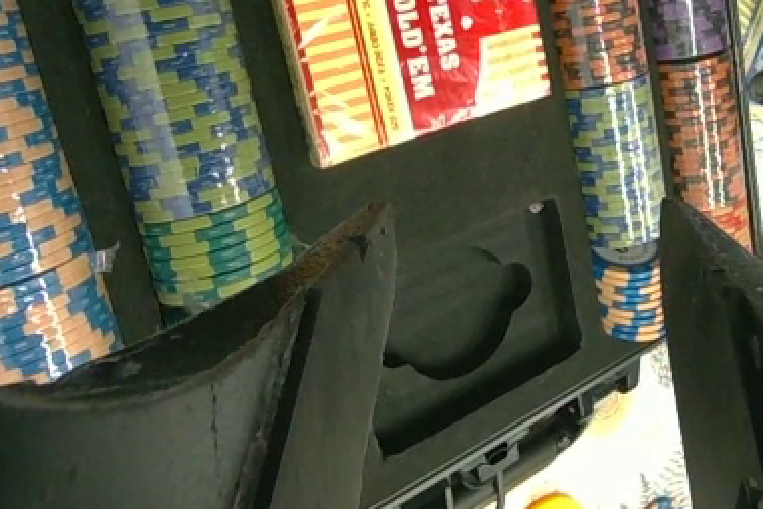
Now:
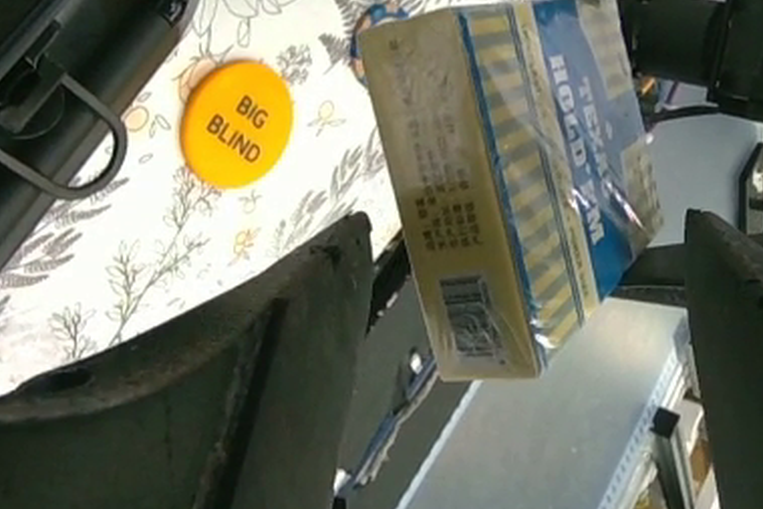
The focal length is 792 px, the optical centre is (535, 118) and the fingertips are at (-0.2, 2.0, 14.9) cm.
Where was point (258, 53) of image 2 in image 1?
[580, 497]
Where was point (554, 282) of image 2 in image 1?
out of view
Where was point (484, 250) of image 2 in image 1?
out of view
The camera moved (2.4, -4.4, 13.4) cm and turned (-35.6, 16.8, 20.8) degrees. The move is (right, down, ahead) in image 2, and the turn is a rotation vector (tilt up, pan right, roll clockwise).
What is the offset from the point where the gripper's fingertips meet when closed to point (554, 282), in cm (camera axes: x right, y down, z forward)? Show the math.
In image 1: out of view, so can't triangulate
Depth ≈ 14.3 cm
Right of the camera = (x - centre x) × depth / focal length = (554 - 535) × 14.3 / 792 = 0.3 cm
Down from the camera = (y - centre y) × depth / focal length = (282 - 118) × 14.3 / 792 = 3.0 cm
Offset = (right, down, depth) - fingertips = (0.3, 3.0, 14.3) - (-0.2, 2.0, 14.9) = (0.5, 1.0, -0.6) cm
Between the fingers? yes
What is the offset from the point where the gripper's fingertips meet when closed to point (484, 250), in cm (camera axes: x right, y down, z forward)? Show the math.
In image 1: out of view, so can't triangulate
Depth ≈ 13.3 cm
Right of the camera = (x - centre x) × depth / focal length = (484 - 535) × 13.3 / 792 = -0.9 cm
Down from the camera = (y - centre y) × depth / focal length = (250 - 118) × 13.3 / 792 = 2.2 cm
Offset = (right, down, depth) - fingertips = (-0.9, 2.2, 13.3) - (-0.2, 2.0, 14.9) = (-0.7, 0.2, -1.6) cm
Between the fingers? maybe
